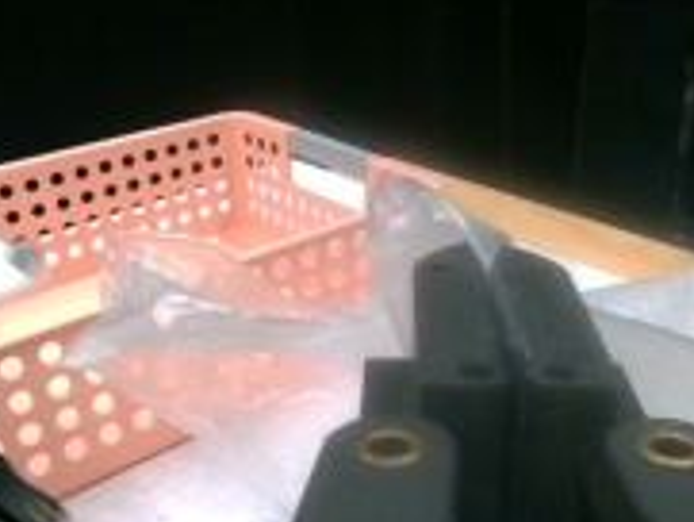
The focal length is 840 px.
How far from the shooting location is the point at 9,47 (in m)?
1.130

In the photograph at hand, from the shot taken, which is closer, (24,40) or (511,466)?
(511,466)

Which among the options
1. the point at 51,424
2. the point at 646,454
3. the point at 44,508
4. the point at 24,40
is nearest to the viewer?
the point at 646,454

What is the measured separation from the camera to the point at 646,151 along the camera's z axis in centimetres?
161.4

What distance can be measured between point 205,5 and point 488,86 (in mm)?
518

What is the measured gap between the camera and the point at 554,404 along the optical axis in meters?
0.078

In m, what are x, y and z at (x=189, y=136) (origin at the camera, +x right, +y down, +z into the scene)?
(-0.100, -0.080, 0.553)

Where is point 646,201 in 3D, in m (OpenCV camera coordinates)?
(0.616, -0.122, 1.672)

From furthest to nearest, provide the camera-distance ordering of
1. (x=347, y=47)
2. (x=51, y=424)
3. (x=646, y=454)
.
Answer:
(x=347, y=47)
(x=51, y=424)
(x=646, y=454)

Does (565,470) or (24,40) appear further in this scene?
(24,40)

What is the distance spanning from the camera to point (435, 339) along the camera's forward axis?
0.089 meters

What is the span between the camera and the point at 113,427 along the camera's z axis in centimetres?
34.9

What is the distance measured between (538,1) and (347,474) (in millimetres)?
1461

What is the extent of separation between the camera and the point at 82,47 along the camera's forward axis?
47.40 inches

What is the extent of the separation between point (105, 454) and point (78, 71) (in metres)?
0.961

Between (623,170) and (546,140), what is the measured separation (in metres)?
0.188

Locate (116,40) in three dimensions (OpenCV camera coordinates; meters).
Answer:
(-0.326, -0.315, 1.239)

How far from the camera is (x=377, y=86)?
151.9 cm

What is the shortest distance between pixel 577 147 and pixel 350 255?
1.163 meters

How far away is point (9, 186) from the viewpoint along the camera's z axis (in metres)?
0.496

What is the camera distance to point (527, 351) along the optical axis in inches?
3.36

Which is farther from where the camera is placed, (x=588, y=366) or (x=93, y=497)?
(x=93, y=497)

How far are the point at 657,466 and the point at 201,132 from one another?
1.685 feet
